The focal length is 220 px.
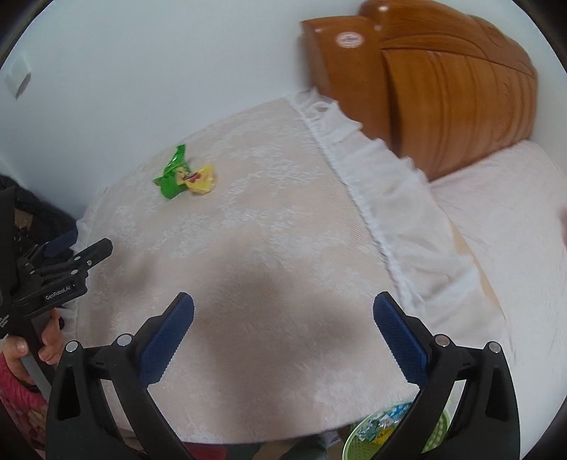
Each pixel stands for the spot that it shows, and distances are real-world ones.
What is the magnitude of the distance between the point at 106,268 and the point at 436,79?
84.1cm

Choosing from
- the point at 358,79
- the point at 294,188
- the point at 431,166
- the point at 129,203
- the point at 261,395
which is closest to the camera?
the point at 261,395

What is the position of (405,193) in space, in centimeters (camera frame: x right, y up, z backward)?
(14.5, 4.7, -22.5)

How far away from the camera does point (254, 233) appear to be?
0.275 metres

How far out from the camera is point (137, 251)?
1.040 ft

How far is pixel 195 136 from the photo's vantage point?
0.460 m

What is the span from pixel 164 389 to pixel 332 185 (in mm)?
346

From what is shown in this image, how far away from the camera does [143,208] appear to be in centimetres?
37.2

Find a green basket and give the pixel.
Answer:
[358, 442]

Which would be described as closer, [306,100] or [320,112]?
[320,112]

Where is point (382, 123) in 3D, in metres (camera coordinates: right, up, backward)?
(0.233, 0.258, -0.428)

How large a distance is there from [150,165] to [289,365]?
1.703 ft

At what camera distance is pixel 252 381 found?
182 millimetres

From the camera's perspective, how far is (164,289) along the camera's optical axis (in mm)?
264

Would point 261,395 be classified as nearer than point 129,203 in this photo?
Yes

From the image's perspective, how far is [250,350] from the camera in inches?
7.88

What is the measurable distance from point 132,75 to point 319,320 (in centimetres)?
57.2

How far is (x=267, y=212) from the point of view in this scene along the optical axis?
28.7 centimetres
